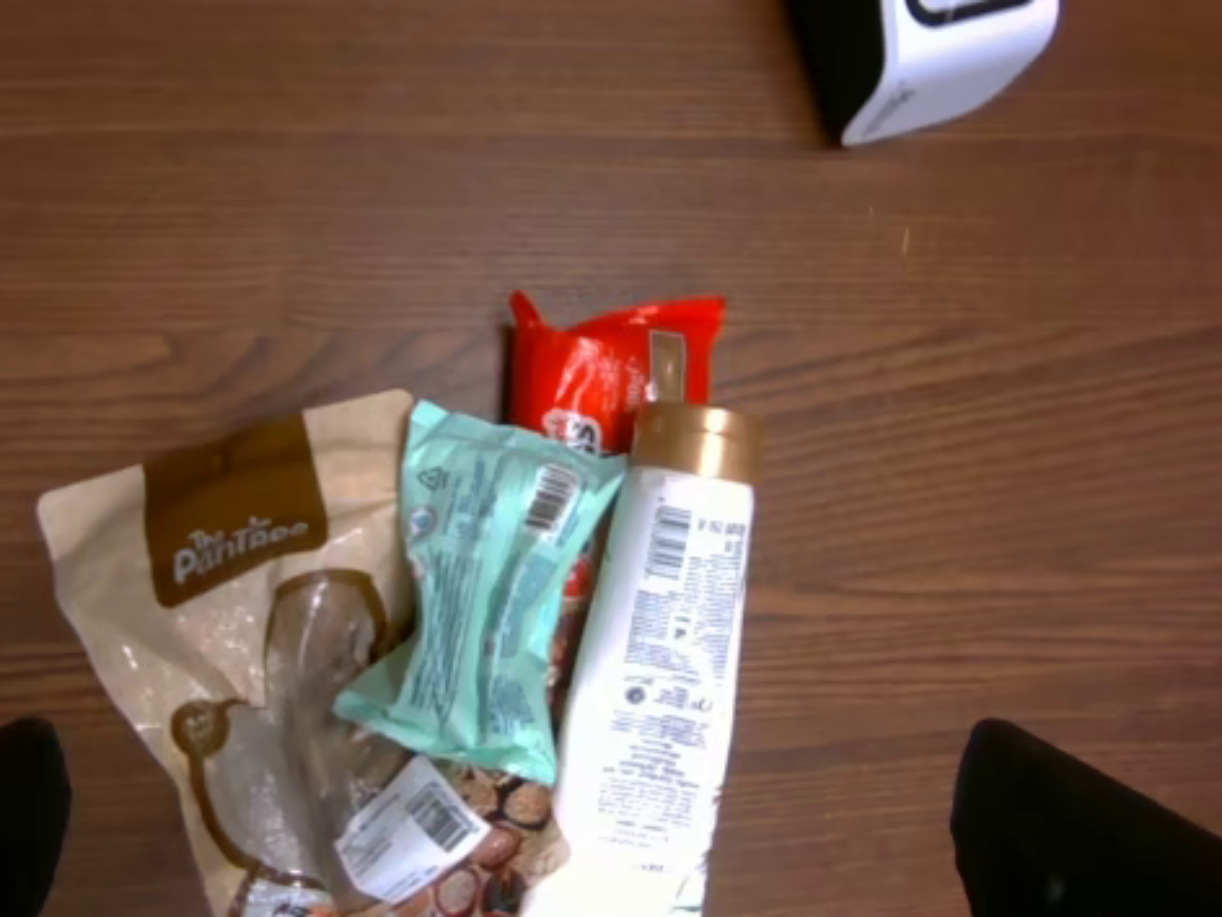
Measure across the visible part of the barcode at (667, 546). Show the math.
Actual size ≈ 2.4 cm
Edges: (662, 576), (674, 510)
Size in pixels = √((674 − 662)² + (576 − 510)²) = 67 px
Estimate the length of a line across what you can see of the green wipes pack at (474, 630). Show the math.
Actual size ≈ 12.5 cm
Edges: (440, 758), (527, 433)
Size in pixels = √((527 − 440)² + (758 − 433)²) = 336 px
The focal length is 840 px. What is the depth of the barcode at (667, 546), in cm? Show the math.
Distance = focal length × actual size ÷ size in pixels = 840 × 2.4 ÷ 67 = 30.1 cm
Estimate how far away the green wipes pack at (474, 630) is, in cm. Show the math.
Distance = focal length × actual size ÷ size in pixels = 840 × 12.5 ÷ 336 = 31.2 cm
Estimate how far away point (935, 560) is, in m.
0.401
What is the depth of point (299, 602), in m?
0.319
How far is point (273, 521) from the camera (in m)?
0.322
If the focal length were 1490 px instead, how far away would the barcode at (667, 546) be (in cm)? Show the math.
Distance = focal length × actual size ÷ size in pixels = 1490 × 2.4 ÷ 67 = 53.4 cm
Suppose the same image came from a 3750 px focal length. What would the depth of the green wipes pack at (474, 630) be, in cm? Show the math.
Distance = focal length × actual size ÷ size in pixels = 3750 × 12.5 ÷ 336 = 139.5 cm
